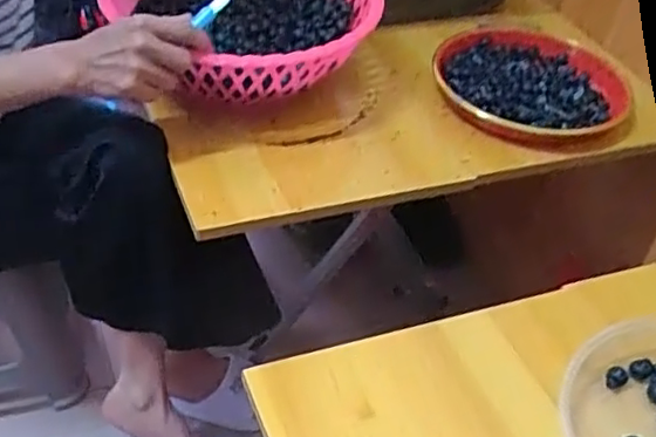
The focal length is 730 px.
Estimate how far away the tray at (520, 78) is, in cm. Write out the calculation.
Endpoints: (433, 69), (631, 105)
Actual span ≈ 23.4 cm
Apparent span = √((631 − 433)² + (105 − 69)²) = 201 px
Depth = focal length × actual span ÷ apparent span = 730 × 23.4 ÷ 201 = 85.0 cm
